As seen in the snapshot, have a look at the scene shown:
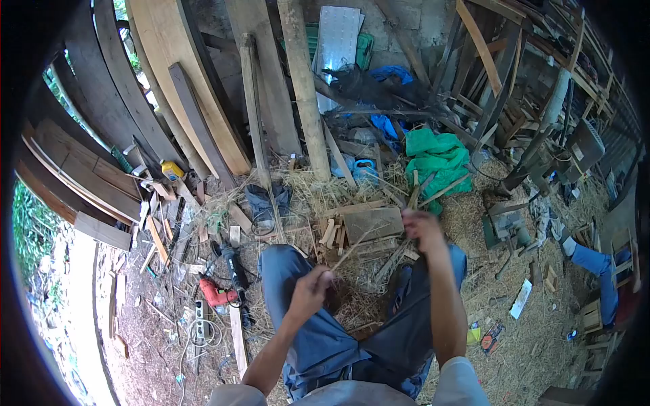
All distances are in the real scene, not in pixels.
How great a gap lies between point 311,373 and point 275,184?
860 millimetres

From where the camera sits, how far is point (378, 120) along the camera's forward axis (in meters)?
0.98

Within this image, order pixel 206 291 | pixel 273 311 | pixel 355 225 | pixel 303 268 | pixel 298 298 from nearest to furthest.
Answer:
1. pixel 298 298
2. pixel 273 311
3. pixel 303 268
4. pixel 355 225
5. pixel 206 291

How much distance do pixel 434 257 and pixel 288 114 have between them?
0.90 m

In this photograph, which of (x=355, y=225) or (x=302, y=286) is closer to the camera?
(x=302, y=286)

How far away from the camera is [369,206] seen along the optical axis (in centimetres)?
80.0

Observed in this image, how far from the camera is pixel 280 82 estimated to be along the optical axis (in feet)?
2.57

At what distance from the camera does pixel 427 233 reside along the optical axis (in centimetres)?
41.3

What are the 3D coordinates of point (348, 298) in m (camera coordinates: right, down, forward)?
(0.064, 0.375, 0.818)

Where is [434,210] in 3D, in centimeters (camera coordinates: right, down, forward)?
(46.9, 0.8, 88.0)

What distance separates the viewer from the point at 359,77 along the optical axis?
2.754 feet

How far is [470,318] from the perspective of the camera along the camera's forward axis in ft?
2.35

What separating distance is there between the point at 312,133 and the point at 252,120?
0.27 metres

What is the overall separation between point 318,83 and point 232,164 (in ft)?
2.14

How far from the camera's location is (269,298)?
0.44 metres

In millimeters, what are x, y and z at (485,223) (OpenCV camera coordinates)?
(741, 70, 813)

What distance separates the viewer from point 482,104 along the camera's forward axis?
40.83 inches

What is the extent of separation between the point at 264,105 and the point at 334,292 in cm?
91.9

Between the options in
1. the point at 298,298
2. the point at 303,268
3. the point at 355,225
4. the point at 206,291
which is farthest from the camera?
the point at 206,291

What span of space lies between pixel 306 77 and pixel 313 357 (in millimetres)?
884

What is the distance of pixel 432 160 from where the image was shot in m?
0.83

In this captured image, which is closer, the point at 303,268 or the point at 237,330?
the point at 303,268
